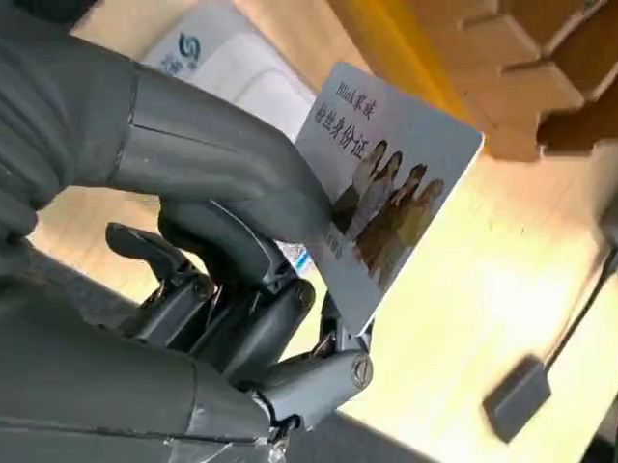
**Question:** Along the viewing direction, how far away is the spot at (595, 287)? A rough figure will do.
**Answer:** 17 inches

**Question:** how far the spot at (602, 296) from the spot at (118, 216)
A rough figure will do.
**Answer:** 19 inches

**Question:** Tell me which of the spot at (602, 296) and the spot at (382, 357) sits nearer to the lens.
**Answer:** the spot at (382, 357)

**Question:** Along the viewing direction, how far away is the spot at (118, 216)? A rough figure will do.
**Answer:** 9 inches

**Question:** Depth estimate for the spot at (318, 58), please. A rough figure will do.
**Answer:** 11 inches

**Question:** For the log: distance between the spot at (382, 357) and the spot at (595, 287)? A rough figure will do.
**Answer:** 11 inches

